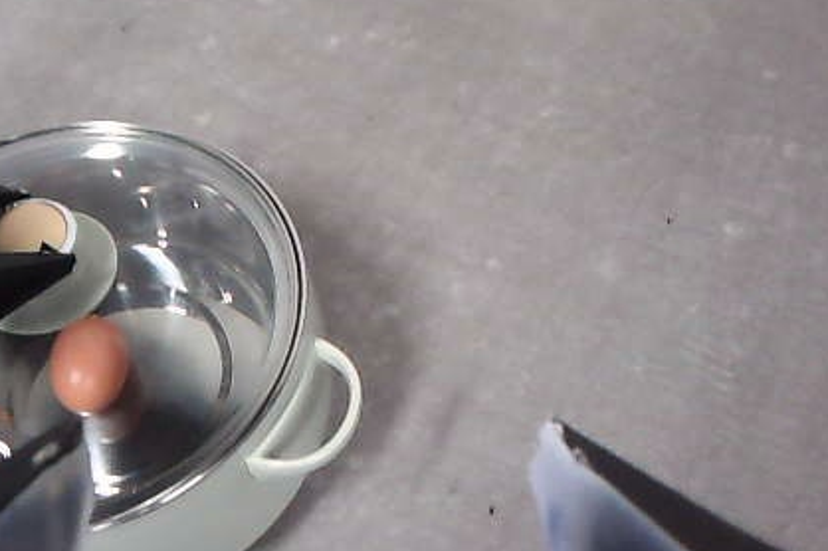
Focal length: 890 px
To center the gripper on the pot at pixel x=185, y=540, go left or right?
left
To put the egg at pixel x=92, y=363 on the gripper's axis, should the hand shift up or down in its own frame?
down
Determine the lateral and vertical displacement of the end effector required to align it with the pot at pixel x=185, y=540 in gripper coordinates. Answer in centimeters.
left by 6.1 cm; down by 20.3 cm
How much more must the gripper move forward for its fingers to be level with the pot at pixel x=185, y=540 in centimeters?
23.6 cm
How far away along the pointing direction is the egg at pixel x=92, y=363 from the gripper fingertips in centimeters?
31.6 cm
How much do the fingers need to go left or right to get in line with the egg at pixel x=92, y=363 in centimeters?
left by 12.0 cm
